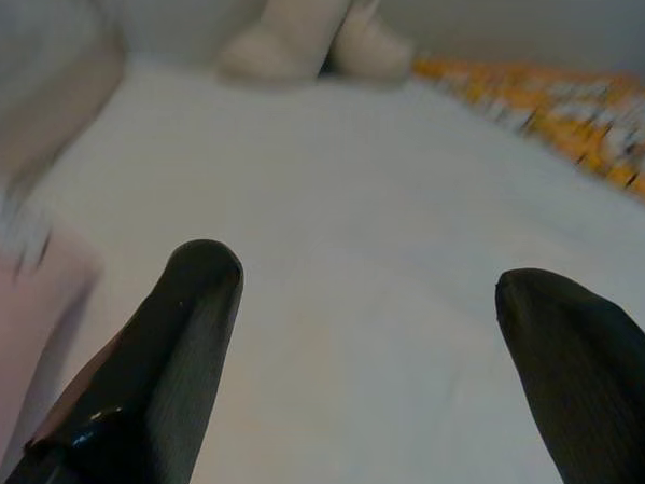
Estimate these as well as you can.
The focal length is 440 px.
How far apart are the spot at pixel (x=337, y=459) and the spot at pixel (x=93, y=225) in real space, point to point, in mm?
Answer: 337
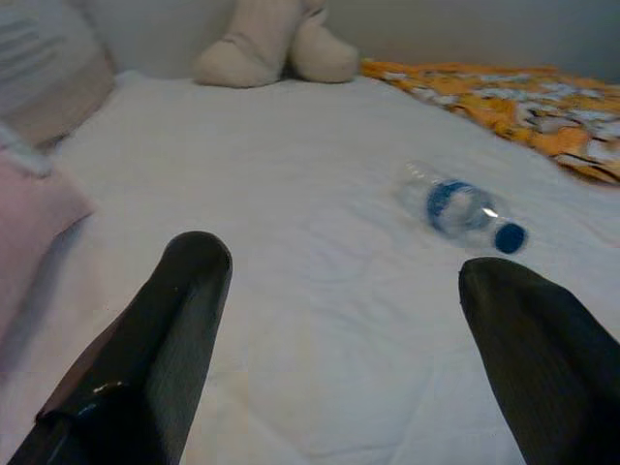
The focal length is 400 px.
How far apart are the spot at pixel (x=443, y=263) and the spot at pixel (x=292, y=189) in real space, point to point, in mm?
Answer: 230
